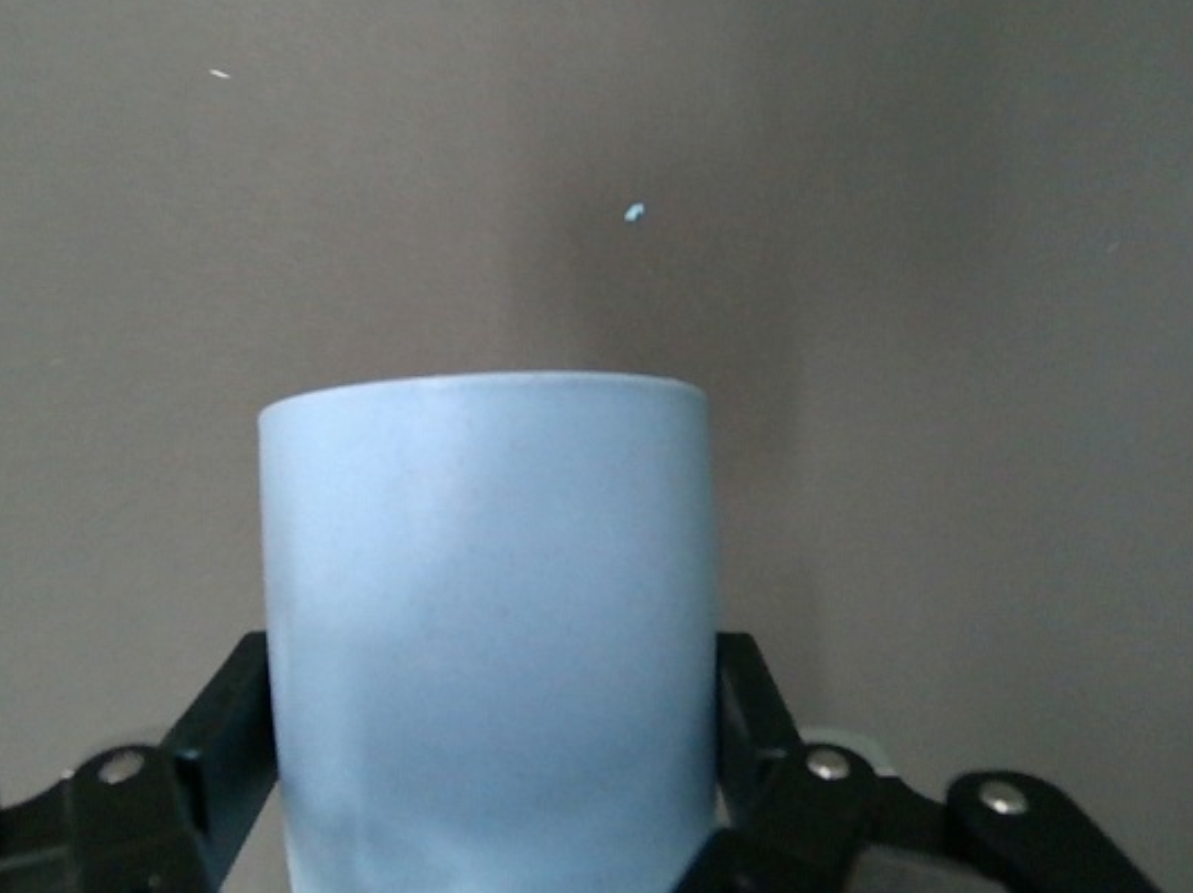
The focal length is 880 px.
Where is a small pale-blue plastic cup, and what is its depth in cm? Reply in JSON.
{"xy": [488, 542], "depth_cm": 10.9}
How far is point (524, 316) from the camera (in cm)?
30.0
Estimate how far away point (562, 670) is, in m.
0.110
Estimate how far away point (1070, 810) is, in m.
0.099
